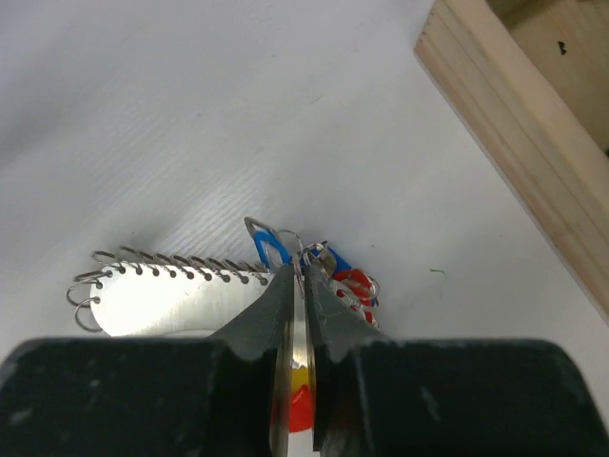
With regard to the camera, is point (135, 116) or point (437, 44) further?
point (135, 116)

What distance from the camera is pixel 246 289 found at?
0.204 meters

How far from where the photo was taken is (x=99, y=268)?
0.705 feet

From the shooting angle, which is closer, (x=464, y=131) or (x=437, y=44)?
(x=437, y=44)

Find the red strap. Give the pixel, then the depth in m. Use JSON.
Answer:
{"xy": [357, 284], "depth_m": 0.201}

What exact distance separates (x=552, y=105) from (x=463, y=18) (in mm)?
55

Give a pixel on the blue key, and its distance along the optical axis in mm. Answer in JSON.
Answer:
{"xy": [269, 246], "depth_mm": 211}

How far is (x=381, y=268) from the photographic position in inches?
8.22

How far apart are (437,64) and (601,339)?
17.5 cm

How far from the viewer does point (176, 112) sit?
8.75 inches

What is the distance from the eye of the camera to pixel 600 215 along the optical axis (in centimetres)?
16.0

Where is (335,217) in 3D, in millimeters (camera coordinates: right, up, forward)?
(18, 7, 212)

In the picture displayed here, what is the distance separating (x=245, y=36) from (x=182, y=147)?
0.078m

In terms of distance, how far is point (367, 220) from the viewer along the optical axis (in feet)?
0.694

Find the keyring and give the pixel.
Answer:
(181, 284)

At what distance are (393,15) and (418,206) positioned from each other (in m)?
0.117

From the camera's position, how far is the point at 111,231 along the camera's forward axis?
21.7 cm

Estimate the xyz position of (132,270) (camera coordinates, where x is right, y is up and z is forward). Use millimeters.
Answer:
(-95, -23, 205)

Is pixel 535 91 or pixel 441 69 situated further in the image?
pixel 441 69

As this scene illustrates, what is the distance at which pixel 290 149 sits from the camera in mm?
217
